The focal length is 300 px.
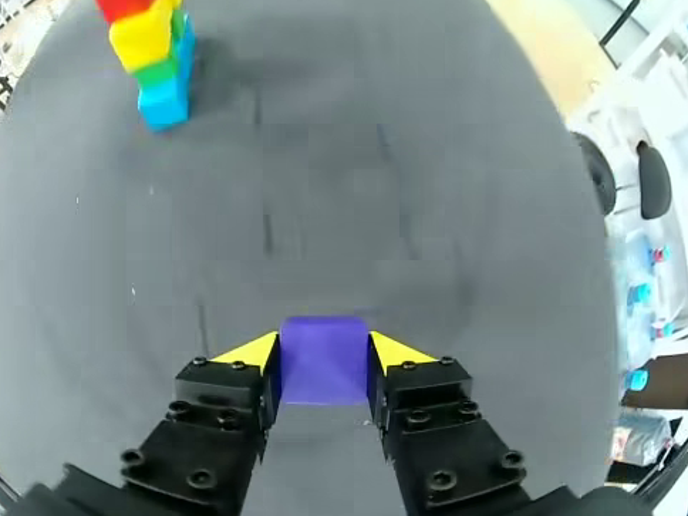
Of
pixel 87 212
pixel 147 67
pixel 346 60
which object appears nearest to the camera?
pixel 147 67

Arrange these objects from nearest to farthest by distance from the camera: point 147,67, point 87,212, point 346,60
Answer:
point 147,67 → point 87,212 → point 346,60

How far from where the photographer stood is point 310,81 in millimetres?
199

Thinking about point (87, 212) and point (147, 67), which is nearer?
point (147, 67)

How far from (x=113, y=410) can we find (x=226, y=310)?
0.392 feet

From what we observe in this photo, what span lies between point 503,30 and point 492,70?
0.104m

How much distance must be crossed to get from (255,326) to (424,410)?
120mm

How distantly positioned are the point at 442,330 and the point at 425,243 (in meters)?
0.056

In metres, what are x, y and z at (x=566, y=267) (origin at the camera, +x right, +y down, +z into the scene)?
(0.183, 0.014, 0.198)

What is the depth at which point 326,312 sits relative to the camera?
17.2 centimetres

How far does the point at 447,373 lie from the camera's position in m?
0.076

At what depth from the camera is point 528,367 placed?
0.180 m

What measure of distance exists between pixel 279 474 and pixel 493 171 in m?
0.259

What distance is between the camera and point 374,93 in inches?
8.01

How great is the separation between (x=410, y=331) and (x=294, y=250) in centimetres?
8.5

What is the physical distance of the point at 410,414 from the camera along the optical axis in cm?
6.8

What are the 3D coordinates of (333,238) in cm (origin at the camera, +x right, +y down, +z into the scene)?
(-0.6, -1.2, 18.0)

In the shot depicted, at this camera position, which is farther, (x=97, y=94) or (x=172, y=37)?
(x=97, y=94)

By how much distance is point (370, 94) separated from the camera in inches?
7.97

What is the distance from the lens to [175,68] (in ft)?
0.485

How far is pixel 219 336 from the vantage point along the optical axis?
162 millimetres

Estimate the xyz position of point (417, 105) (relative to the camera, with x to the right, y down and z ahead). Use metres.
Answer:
(0.058, -0.116, 0.206)
